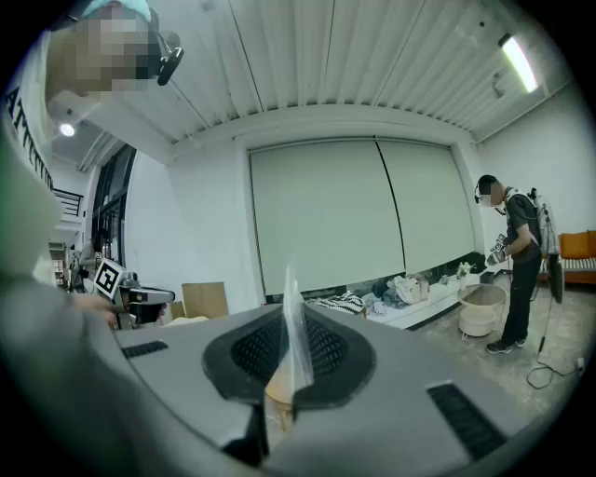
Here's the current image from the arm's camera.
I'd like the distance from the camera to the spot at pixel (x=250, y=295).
Approx. 53.8 inches.
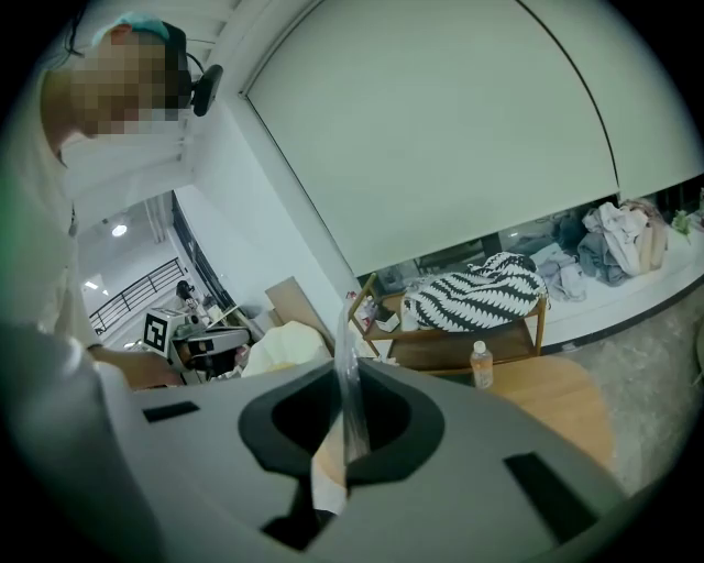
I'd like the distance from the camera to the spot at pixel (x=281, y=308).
Approx. 65.5 inches.
